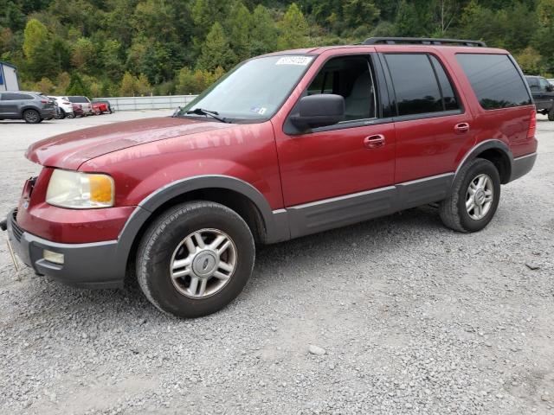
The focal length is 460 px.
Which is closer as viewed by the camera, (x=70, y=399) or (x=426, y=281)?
(x=70, y=399)

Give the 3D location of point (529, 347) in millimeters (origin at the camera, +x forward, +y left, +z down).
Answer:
(2703, -1487, 824)

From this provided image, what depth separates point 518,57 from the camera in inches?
2576

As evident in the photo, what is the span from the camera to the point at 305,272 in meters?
3.79

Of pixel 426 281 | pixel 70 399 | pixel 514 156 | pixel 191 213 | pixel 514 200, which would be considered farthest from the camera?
pixel 514 200

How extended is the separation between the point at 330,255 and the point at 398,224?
122cm

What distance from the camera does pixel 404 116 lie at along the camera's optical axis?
3928 millimetres

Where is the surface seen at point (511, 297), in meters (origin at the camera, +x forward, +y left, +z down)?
(3.31, -1.69, 0.65)

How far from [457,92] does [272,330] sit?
2916mm

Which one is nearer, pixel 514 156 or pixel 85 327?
pixel 85 327

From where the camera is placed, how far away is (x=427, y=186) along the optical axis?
417cm

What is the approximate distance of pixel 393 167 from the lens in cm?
388

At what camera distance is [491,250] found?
13.8 ft

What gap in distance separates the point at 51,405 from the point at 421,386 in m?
1.87

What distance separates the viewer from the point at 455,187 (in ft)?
14.4

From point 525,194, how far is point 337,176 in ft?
12.8

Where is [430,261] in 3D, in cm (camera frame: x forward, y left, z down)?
(397, -133, 47)

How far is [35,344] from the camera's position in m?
2.78

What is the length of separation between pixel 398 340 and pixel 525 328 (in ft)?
2.73

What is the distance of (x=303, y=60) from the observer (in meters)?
3.62

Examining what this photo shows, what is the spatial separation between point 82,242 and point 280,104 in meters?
1.65

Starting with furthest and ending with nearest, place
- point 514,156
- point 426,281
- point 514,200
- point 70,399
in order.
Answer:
point 514,200 → point 514,156 → point 426,281 → point 70,399

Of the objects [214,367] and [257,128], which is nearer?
[214,367]
